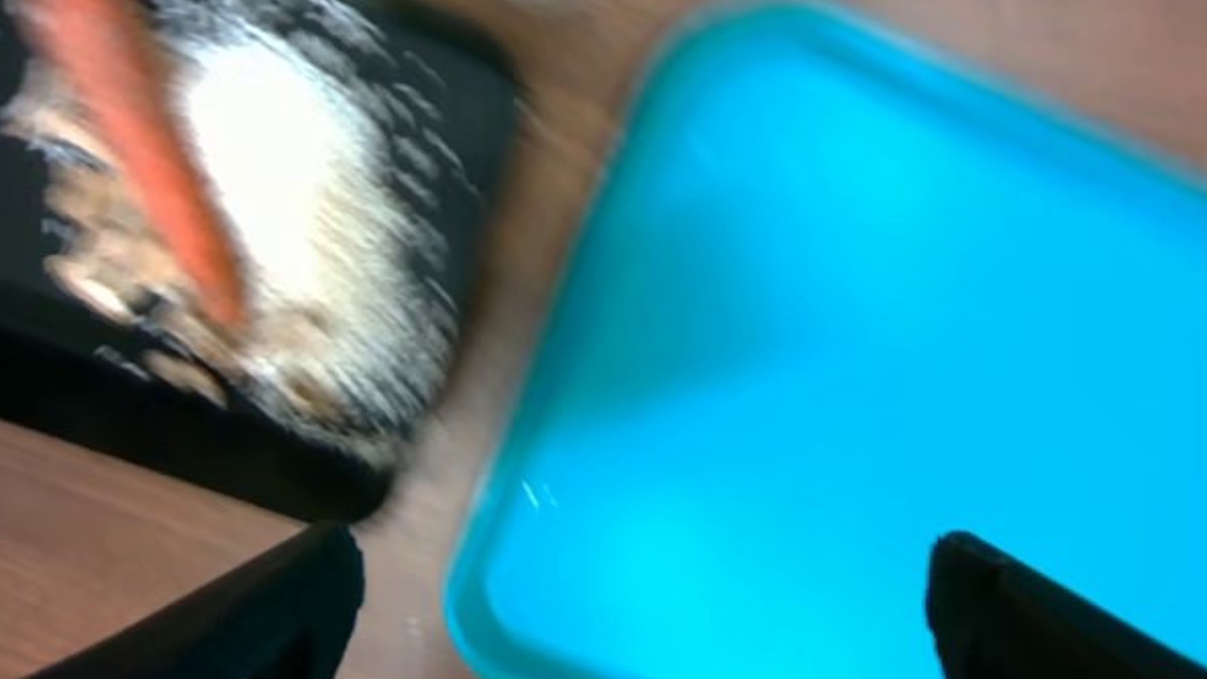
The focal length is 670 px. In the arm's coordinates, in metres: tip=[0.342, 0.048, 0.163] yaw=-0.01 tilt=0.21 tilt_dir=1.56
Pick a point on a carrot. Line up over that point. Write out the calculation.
Carrot: pixel (84, 27)
Where the gripper would land: (644, 305)
Offset right in the image ≈ -0.189 m
Offset up in the image ≈ 0.096 m
Image right, in the arm's axes = (cos(yaw), sin(yaw)) = (cos(-0.01), sin(-0.01)) = (1.000, -0.010)
Image up, in the arm's axes = (-sin(yaw), cos(yaw)) = (0.010, 1.000)
Move = offset right × image right + offset up × image up = -0.189 × (1.000, -0.010) + 0.096 × (0.010, 1.000) = (-0.188, 0.098) m
Target = tip + move = (0.342, 0.048) + (-0.188, 0.098) = (0.154, 0.146) m
Distance to move = √((-0.188)² + 0.098²) = 0.212 m
Lined up before moving (within 0.02 m)? 0.212 ≥ 0.02, so no
